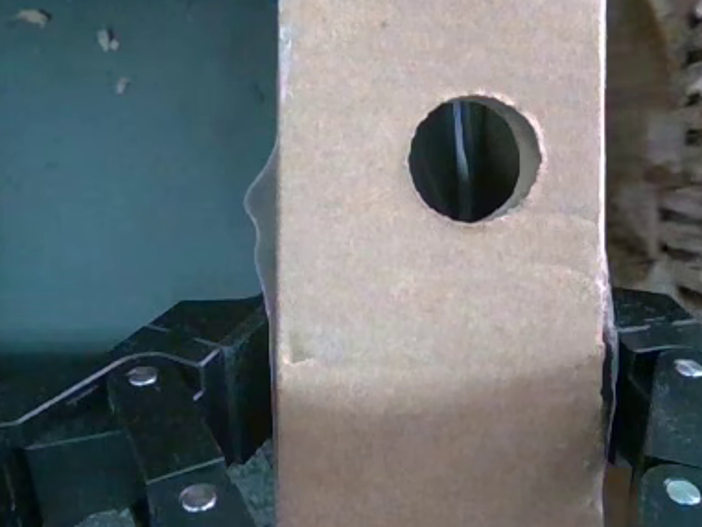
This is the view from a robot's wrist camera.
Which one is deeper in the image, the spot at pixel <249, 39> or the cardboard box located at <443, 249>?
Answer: I'd go with the spot at pixel <249, 39>.
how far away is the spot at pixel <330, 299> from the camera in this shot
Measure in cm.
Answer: Estimated at 13 cm.
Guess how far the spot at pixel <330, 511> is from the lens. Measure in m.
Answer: Looks like 0.13 m.
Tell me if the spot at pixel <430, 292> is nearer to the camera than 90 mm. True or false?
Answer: False
